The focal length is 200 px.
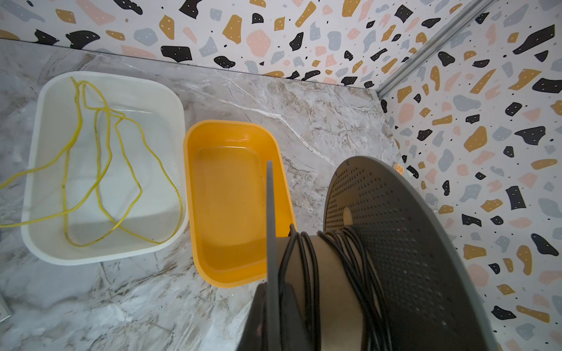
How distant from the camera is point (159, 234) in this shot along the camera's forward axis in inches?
11.98

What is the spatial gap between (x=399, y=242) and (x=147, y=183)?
0.351 meters

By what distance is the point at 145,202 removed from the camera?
310 millimetres

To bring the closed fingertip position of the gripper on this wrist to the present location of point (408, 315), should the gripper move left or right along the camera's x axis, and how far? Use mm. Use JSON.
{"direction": "right", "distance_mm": 61}

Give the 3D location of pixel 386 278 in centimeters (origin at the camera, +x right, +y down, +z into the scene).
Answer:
(5.8, 4.7, 10.5)

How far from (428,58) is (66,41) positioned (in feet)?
2.853

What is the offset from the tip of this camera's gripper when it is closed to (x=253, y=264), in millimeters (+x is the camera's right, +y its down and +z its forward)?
(-40, 79, 251)

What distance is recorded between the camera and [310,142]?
1.615 feet

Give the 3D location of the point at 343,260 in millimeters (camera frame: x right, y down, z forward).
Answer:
(41, 43, 121)

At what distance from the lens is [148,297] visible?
281 millimetres

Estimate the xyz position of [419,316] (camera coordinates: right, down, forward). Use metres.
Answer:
(0.061, 0.052, 0.083)

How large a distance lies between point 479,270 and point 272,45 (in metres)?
0.796

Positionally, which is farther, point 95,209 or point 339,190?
point 95,209

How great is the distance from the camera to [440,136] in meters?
0.598

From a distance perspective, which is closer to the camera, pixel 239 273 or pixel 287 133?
pixel 239 273

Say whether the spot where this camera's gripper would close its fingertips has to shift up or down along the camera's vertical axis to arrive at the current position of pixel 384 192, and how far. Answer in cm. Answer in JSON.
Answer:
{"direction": "up", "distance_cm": 4.7}

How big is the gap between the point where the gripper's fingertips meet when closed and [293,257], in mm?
33

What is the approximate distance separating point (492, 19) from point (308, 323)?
76.9 centimetres

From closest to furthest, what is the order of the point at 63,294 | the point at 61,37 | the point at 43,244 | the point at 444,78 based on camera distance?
1. the point at 43,244
2. the point at 63,294
3. the point at 61,37
4. the point at 444,78

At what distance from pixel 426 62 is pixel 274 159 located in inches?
23.56

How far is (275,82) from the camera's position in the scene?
1.664 ft

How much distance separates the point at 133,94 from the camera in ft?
1.036

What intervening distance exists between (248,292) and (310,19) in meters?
0.526

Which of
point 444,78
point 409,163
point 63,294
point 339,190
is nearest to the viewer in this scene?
point 339,190

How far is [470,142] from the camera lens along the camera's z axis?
541 mm

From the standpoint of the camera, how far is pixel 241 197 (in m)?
0.374
